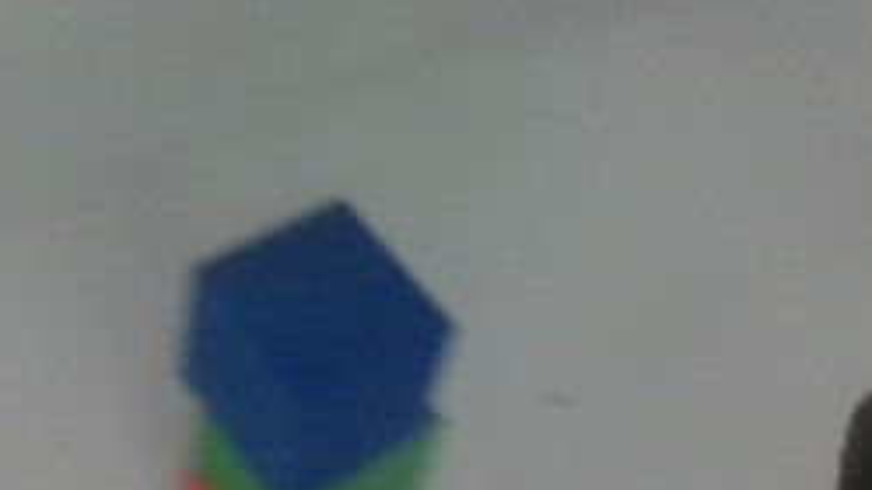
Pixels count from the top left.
How far is the blue cube at pixel (320,330) from me, looking through this camera in centimeters?

approximately 40.7 cm

Give me the width of the blue cube at pixel (320,330), please. Answer in centimeters.

approximately 6.6 cm

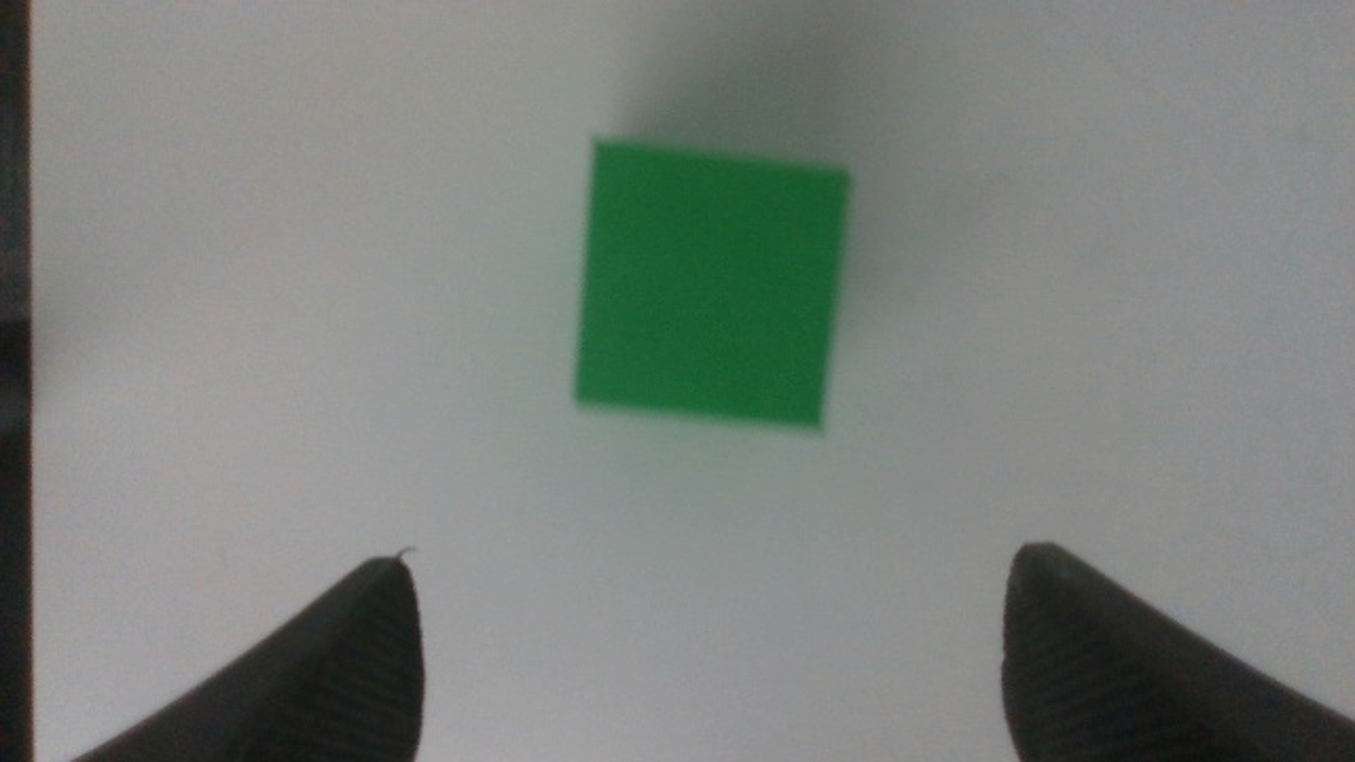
How far is the small matte bright-green cube at pixel (712,225) from me, looking through this camera in centimeters?

approximately 17.8 cm

Give me the width of the small matte bright-green cube at pixel (712,225), please. Answer in centimeters.

approximately 4.7 cm

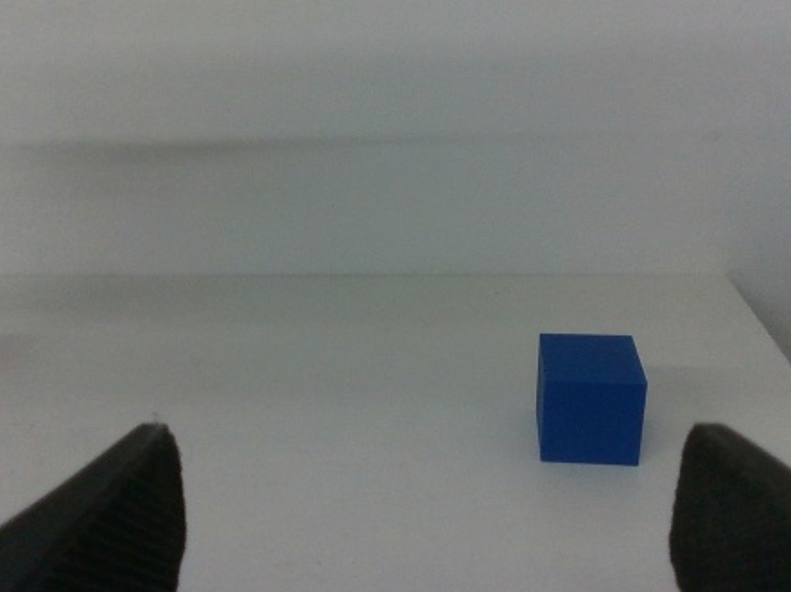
How far is the blue cube at pixel (591,375) from me, looking through this camera in centimeters?

approximately 41.3 cm

